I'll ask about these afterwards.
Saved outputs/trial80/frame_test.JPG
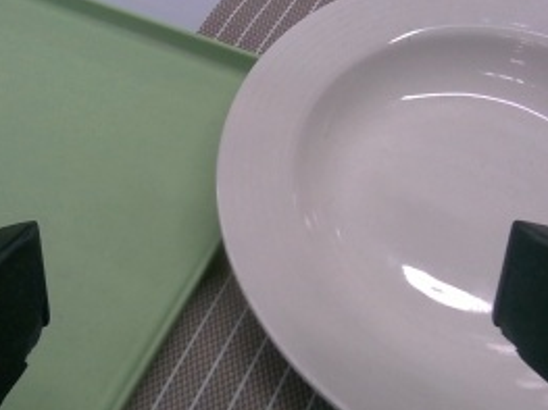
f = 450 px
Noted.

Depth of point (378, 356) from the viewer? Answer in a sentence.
The z-distance from the camera to point (378, 356) is 0.150 meters.
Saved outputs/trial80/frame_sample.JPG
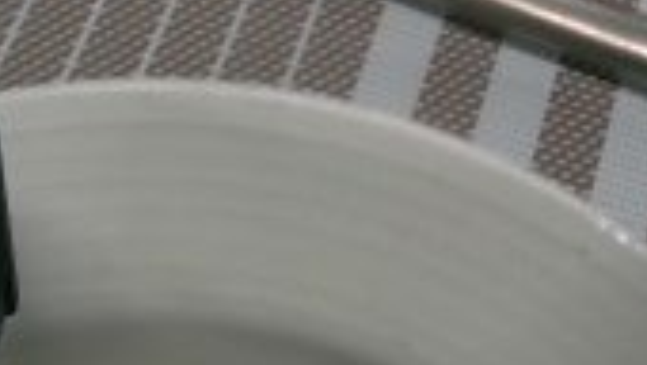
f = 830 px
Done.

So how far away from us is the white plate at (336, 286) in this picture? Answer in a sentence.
The camera sees the white plate at (336, 286) at a depth of 0.111 meters.
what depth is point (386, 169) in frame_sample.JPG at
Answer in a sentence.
The camera sees point (386, 169) in frame_sample.JPG at a depth of 0.110 meters.
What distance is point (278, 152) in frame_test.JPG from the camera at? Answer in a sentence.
The distance between the lens and point (278, 152) in frame_test.JPG is 0.185 meters.
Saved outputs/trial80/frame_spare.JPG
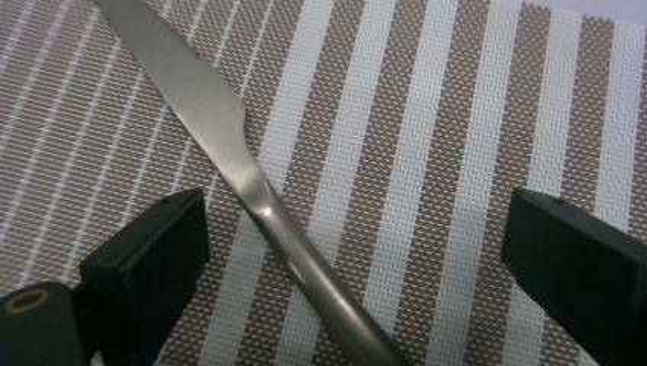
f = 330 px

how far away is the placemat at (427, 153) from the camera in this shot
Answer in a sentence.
The placemat at (427, 153) appears at a camera distance of 0.114 meters.
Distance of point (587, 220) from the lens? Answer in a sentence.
The camera sees point (587, 220) at a depth of 0.069 meters.
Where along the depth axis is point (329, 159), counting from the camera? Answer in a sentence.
The z-distance from the camera to point (329, 159) is 0.114 meters.
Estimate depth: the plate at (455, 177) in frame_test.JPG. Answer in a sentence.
The photo places the plate at (455, 177) in frame_test.JPG at a depth of 0.206 meters.
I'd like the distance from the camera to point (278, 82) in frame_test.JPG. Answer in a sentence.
The scene depth at point (278, 82) in frame_test.JPG is 0.198 meters.
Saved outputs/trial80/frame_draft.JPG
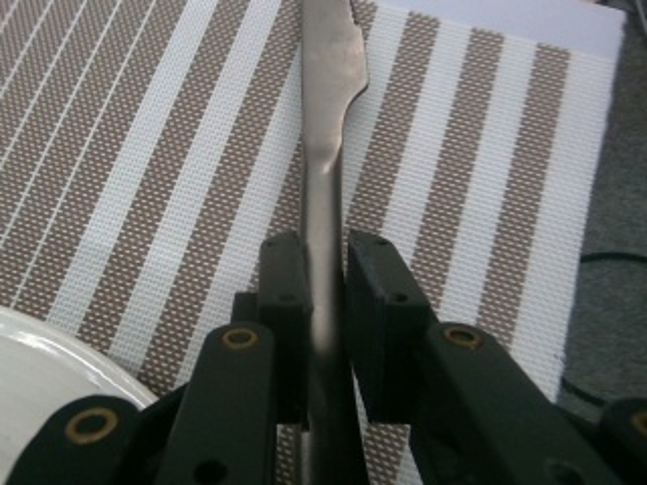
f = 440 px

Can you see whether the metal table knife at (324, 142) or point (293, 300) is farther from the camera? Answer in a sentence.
Seen from the camera, of the metal table knife at (324, 142) and point (293, 300) the further one is the metal table knife at (324, 142).
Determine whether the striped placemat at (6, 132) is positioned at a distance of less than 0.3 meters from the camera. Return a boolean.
True
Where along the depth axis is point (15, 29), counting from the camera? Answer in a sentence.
The scene depth at point (15, 29) is 0.152 meters.
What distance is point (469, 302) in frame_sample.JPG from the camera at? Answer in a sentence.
By my estimate, point (469, 302) in frame_sample.JPG is 0.110 meters from the camera.
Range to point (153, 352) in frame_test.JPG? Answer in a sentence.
Seen from the camera, point (153, 352) in frame_test.JPG lies at a depth of 0.169 meters.
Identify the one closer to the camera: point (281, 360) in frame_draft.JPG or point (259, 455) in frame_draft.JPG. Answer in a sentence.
Looking at point (281, 360) in frame_draft.JPG and point (259, 455) in frame_draft.JPG, the camera sits closer to point (259, 455) in frame_draft.JPG.
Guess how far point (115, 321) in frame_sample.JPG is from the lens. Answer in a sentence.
From where the picture was taken, point (115, 321) in frame_sample.JPG is about 0.114 meters away.
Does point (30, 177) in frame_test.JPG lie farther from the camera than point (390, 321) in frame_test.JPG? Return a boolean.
True
